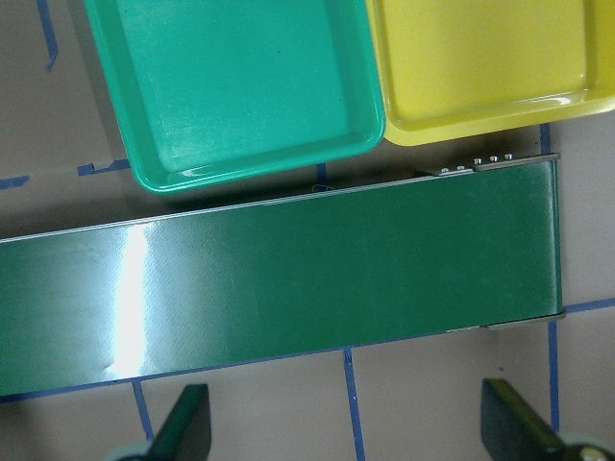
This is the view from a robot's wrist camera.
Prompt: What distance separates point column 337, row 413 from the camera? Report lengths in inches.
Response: 20.6 in

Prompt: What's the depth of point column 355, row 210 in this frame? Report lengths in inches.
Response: 16.0 in

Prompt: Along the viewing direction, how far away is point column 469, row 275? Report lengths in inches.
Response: 16.5 in

